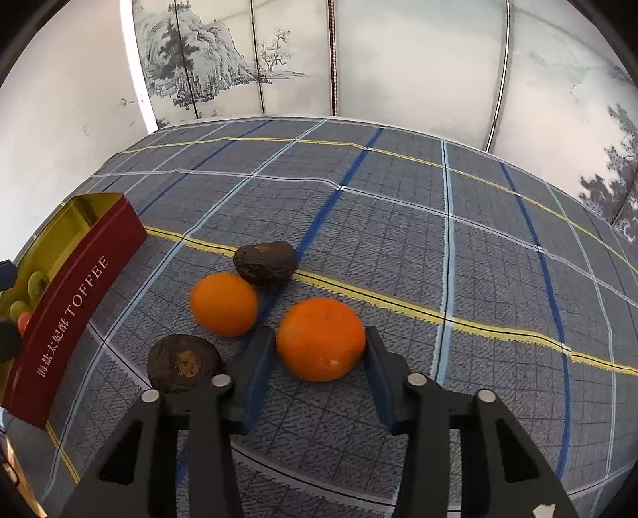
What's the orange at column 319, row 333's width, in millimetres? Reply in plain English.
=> In reality, the orange at column 319, row 333 is 38 millimeters wide.
